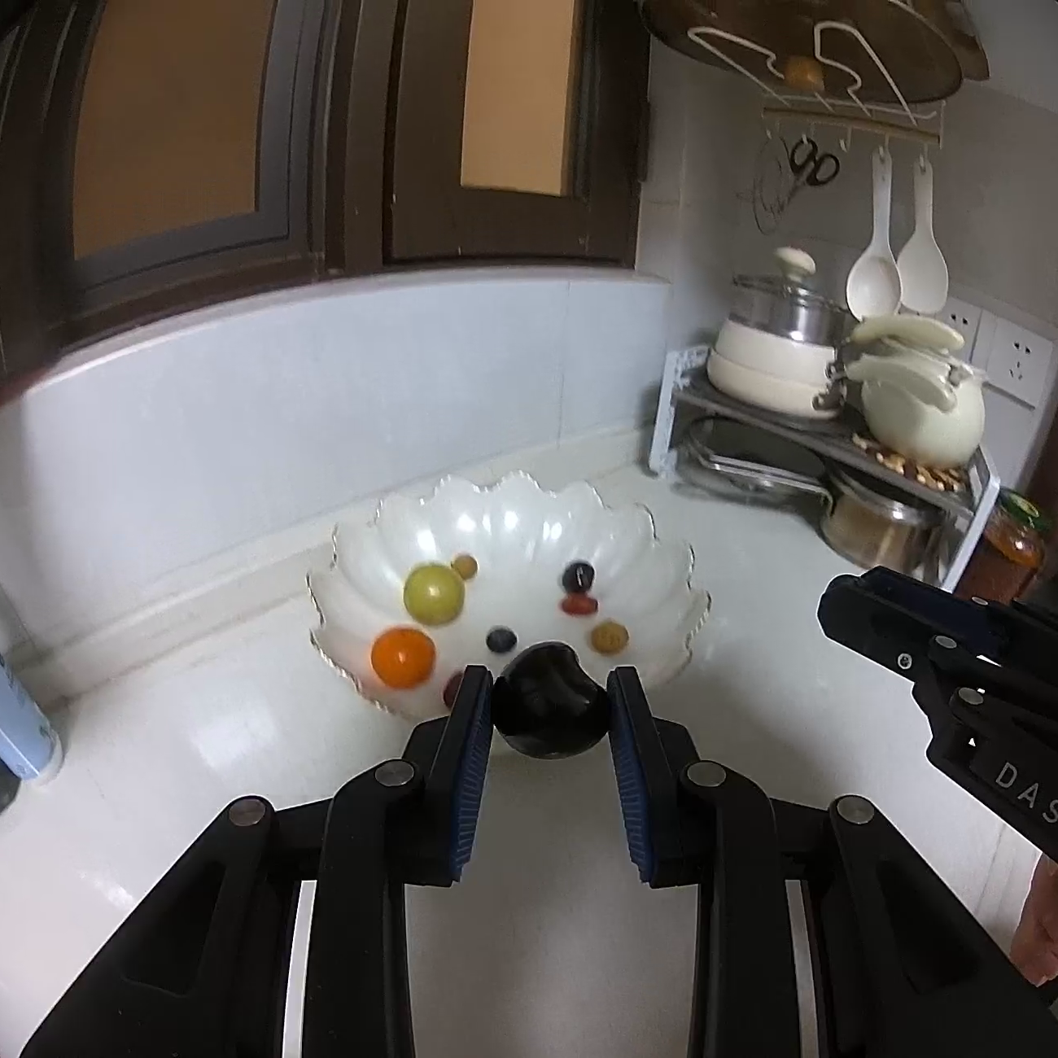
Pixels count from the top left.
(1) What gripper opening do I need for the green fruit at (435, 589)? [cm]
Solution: 4.6 centimetres.
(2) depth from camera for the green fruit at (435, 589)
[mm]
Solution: 362 millimetres.
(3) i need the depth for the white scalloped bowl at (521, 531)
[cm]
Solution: 45.6 centimetres.
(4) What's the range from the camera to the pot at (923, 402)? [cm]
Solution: 35.9 centimetres.
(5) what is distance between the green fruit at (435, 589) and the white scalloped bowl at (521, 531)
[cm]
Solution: 12.0 centimetres.
